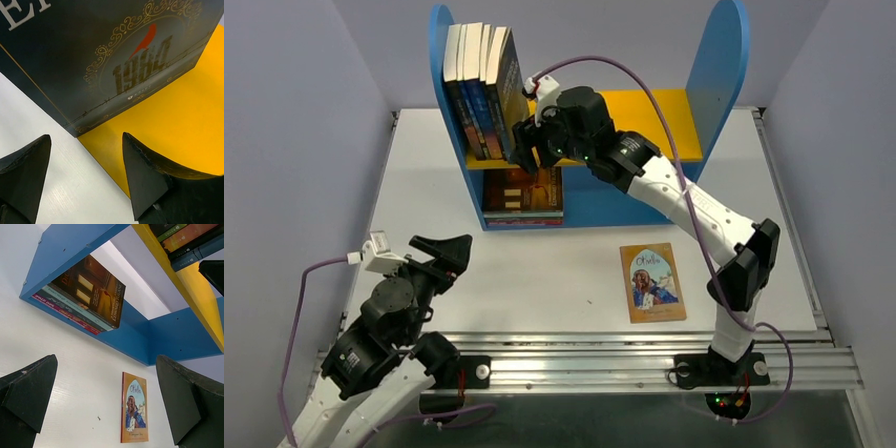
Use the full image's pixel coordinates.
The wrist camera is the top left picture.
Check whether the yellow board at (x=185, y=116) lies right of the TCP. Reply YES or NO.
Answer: YES
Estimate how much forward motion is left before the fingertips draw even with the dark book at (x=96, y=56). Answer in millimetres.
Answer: ~6 millimetres
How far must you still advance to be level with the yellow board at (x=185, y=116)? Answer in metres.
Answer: ~0.033 metres
